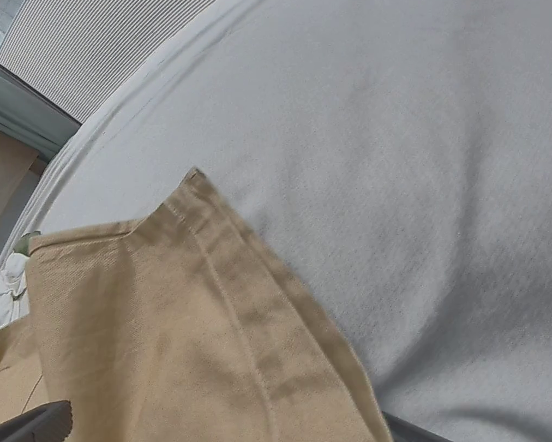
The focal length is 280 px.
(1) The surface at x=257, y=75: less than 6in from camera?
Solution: no
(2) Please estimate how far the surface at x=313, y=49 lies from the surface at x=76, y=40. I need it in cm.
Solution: Roughly 123.6cm in a straight line.
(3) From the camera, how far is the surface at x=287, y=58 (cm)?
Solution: Depth: 21.3cm.
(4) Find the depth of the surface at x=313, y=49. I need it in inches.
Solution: It's about 7.9in away.
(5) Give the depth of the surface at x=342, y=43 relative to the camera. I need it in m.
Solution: Its depth is about 0.183m.
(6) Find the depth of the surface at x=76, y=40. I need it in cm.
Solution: Estimated at 88.6cm.
